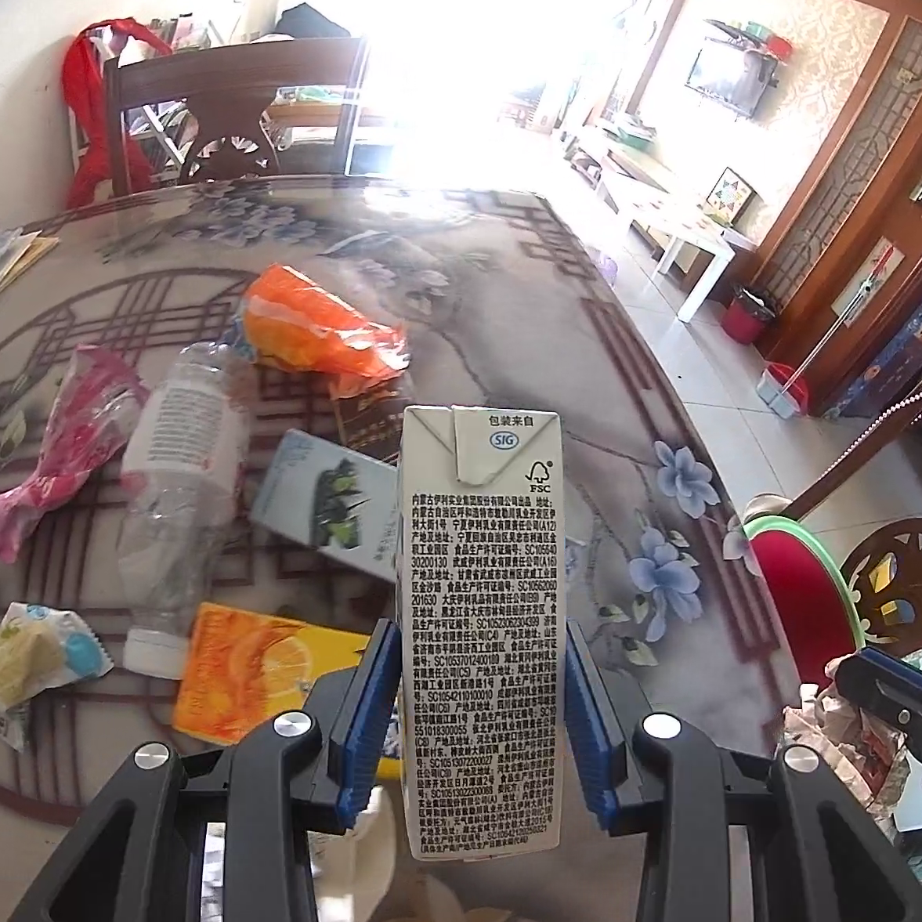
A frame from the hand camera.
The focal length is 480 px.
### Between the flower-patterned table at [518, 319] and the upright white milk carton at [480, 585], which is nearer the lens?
The upright white milk carton is closest.

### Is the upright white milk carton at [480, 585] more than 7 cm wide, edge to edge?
no

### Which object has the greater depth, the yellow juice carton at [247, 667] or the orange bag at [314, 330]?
The orange bag is further.

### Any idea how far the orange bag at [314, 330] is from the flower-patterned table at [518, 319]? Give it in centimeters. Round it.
About 20 cm, straight-line.

